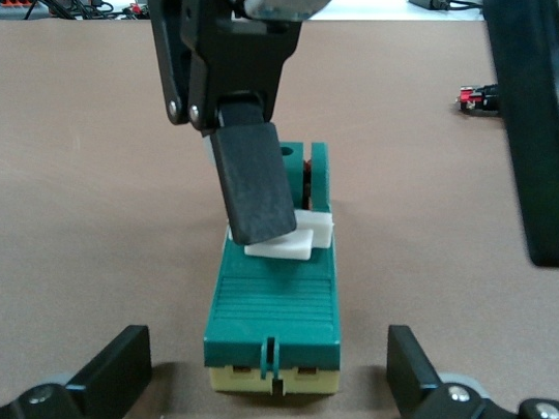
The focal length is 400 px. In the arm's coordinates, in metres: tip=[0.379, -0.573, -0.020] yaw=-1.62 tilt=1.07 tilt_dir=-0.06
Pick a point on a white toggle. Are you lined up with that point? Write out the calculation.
White toggle: at (289, 244)
Going straight down, the gripper lands at: (268, 348)
Offset right in the picture: about 0.008 m
Offset up in the picture: about 0.006 m
Picture right, in the arm's axes = (cos(yaw), sin(yaw)) = (cos(-1.62), sin(-1.62)) = (-0.049, -0.999)
Picture up, in the arm's axes = (-sin(yaw), cos(yaw)) = (0.999, -0.049)
Move = offset right * picture right + offset up * picture up = 0.008 * (-0.049, -0.999) + 0.006 * (0.999, -0.049) = (0.006, -0.008) m
New position = tip + move = (0.379, -0.573) + (0.006, -0.008) = (0.385, -0.581) m
Distance to move = sqrt(0.006^2 + (-0.008)^2) = 0.010 m
Lined up (within 0.02 m)? 0.010 < 0.02, so yes
